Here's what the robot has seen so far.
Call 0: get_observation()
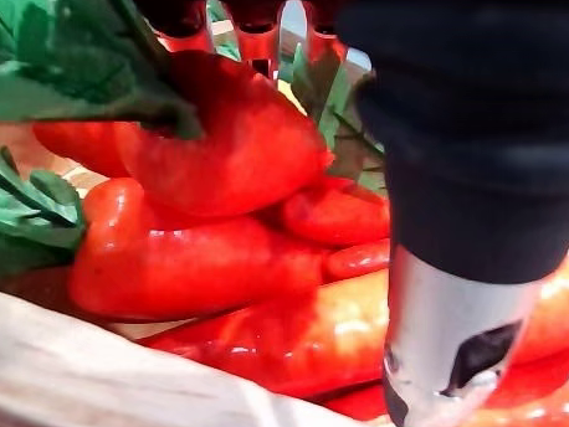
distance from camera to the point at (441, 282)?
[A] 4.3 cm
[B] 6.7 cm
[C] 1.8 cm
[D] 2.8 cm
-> [B] 6.7 cm
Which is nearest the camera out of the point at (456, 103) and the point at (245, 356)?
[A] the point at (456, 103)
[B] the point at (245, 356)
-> [A] the point at (456, 103)
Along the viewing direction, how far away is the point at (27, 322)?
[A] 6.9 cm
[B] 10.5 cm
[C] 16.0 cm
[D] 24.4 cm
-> [B] 10.5 cm
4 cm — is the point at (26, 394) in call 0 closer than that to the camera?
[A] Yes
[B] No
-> [B] No
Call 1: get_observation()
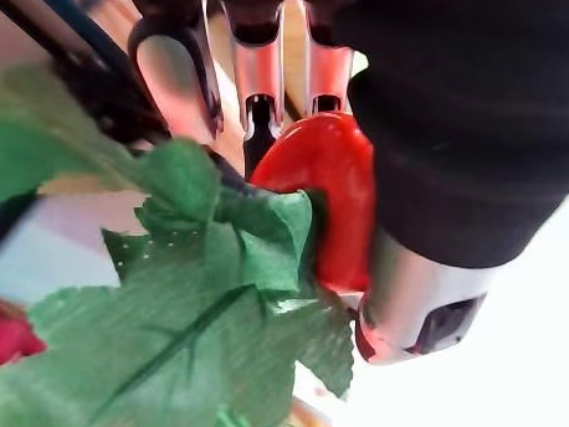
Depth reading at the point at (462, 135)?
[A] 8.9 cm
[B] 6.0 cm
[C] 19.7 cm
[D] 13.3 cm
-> [B] 6.0 cm
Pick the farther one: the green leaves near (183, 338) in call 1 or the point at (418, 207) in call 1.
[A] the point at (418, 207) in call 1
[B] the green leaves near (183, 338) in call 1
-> [B] the green leaves near (183, 338) in call 1
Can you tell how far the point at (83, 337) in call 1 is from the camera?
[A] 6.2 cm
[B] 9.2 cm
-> [B] 9.2 cm
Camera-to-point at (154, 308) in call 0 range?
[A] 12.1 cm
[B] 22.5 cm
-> [A] 12.1 cm
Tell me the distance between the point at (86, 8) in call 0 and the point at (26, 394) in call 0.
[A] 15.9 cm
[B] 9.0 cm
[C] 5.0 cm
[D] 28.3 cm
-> [B] 9.0 cm
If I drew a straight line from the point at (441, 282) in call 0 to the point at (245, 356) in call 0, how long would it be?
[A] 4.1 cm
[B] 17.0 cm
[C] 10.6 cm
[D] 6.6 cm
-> [D] 6.6 cm
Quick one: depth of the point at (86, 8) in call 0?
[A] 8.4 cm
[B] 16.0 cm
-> [A] 8.4 cm
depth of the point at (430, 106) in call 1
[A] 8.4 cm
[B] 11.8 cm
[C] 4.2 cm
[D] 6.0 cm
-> [D] 6.0 cm
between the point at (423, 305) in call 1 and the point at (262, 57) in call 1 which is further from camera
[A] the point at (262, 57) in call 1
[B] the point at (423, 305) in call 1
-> [A] the point at (262, 57) in call 1
